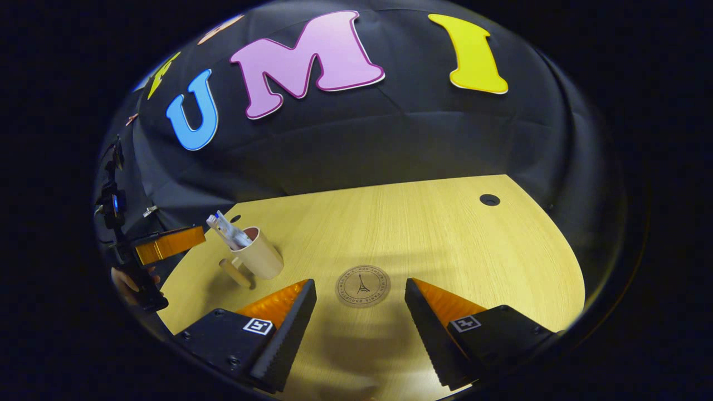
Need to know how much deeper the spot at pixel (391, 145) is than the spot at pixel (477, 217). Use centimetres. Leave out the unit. 11.5
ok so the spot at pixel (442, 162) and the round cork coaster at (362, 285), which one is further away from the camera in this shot spot at pixel (442, 162)
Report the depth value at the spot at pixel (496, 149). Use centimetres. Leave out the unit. 35.8
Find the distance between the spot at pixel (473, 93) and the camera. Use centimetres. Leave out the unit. 27.2
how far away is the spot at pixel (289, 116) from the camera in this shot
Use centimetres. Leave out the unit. 37.9
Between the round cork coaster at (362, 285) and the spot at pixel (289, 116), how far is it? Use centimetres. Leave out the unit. 45.3
